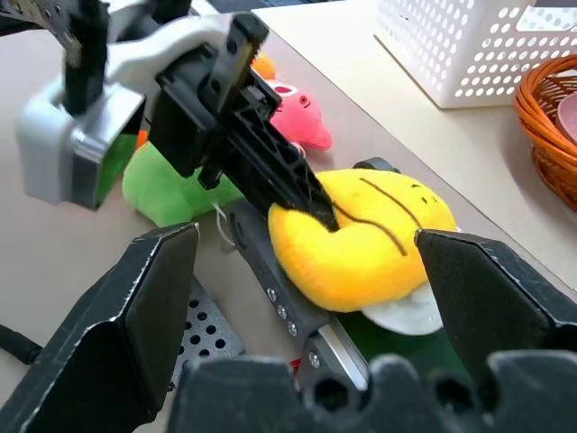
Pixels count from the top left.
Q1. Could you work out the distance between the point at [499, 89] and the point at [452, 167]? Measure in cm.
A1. About 15.6 cm.

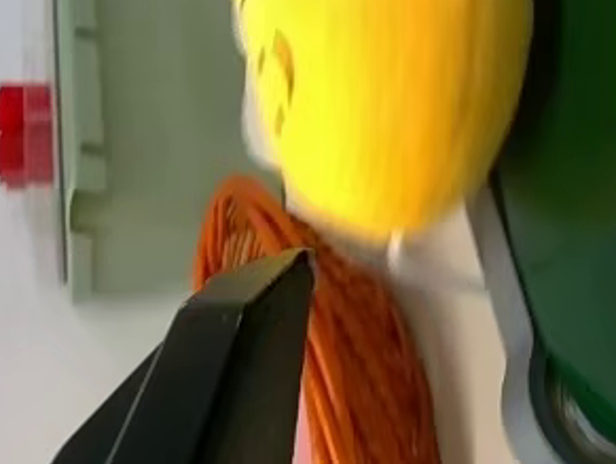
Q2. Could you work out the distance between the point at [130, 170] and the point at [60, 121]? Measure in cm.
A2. About 5.2 cm.

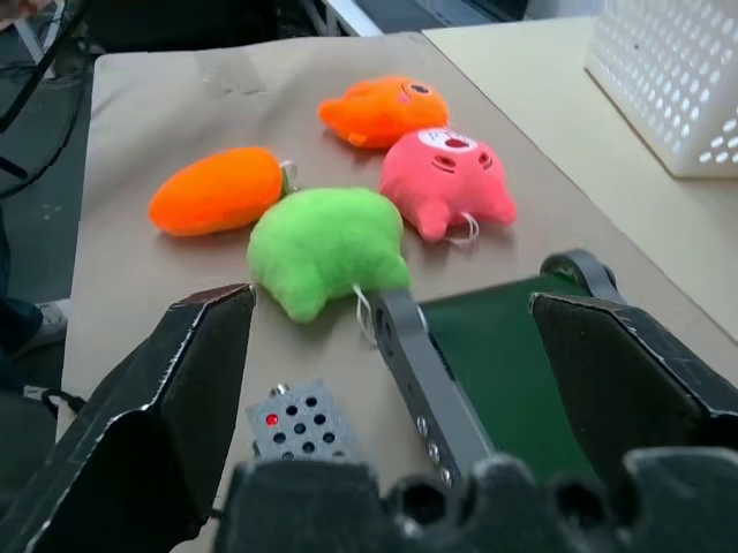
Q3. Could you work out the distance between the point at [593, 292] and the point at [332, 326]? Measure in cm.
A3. About 14.1 cm.

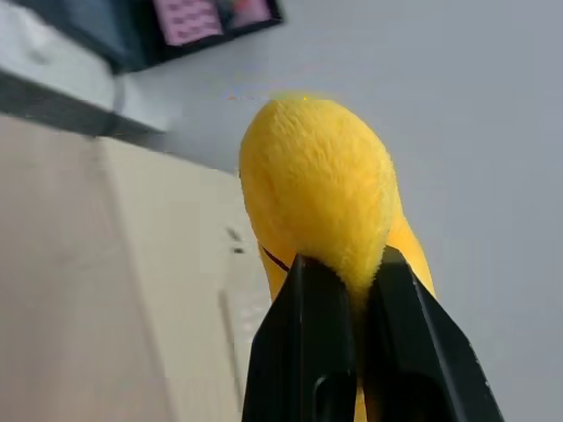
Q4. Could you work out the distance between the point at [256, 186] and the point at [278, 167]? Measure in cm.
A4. About 0.7 cm.

